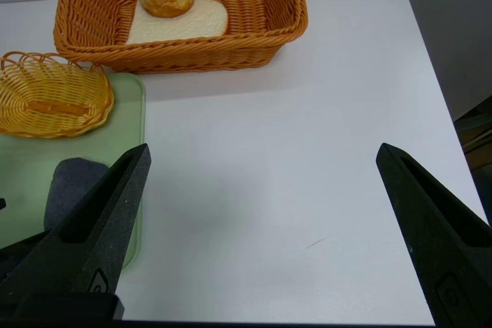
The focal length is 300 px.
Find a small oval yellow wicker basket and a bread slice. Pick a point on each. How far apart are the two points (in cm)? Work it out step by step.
Small oval yellow wicker basket: at (45, 98), depth ≈ 39.2 cm
Bread slice: at (203, 22), depth ≈ 39.4 cm
Gap in the image plane ≈ 23.5 cm
Depth gap = 39.4 − 39.2 = 0.2 cm
Total distance = √(gap in the image plane² + depth gap²) = √(23.5² + 0.2²) = 23.5 cm
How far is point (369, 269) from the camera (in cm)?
32.4
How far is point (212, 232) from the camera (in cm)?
34.3
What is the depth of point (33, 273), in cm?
6.4
